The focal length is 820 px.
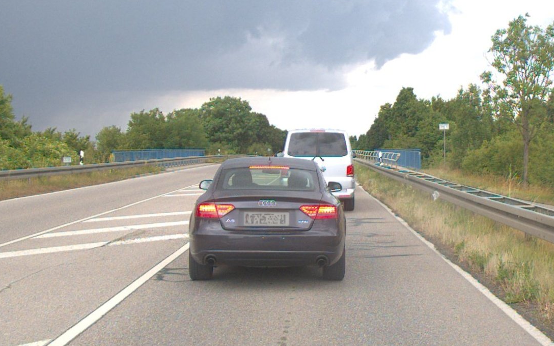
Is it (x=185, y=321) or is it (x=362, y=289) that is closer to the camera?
(x=185, y=321)

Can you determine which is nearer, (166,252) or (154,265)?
(154,265)

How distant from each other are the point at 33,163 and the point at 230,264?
26.7m

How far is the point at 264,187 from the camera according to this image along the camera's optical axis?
30.8 feet

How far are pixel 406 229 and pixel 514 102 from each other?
15.9 meters

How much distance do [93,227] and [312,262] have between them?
828 centimetres

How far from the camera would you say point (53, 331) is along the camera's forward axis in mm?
7076

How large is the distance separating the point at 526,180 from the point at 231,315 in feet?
83.8

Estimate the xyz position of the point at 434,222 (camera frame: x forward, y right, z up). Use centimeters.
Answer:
(1552, 299, -89)

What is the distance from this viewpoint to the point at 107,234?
15194 mm

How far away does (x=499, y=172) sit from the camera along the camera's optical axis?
35.2 meters

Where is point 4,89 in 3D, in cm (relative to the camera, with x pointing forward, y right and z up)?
(3908, -1263, 373)

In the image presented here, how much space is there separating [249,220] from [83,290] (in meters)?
1.93

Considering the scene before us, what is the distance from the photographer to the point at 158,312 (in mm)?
7845

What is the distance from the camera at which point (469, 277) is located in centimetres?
994

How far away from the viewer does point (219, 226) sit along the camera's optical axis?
889 centimetres

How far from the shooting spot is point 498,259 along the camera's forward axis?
388 inches

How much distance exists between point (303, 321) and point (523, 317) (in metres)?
2.05

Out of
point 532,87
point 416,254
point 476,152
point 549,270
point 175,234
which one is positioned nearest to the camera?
point 549,270

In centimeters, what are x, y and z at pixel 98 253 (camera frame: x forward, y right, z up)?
(1230, -261, -112)

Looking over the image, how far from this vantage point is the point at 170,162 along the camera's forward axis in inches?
2192

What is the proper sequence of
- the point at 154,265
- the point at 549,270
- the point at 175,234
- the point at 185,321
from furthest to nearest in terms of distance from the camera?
the point at 175,234
the point at 154,265
the point at 549,270
the point at 185,321

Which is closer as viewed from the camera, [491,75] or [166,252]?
[166,252]
